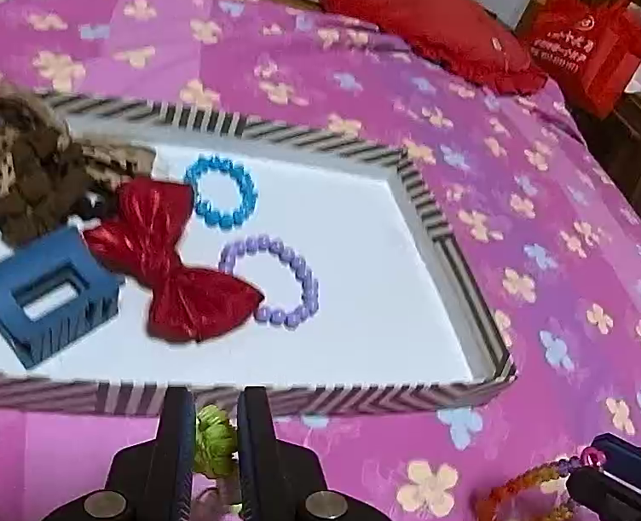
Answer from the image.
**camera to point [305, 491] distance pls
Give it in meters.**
about 0.088 m

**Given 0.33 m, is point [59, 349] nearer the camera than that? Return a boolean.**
true

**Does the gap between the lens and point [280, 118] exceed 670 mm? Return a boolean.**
false

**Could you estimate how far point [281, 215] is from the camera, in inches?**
about 15.2 in

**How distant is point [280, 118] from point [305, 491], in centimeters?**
about 43.7 cm

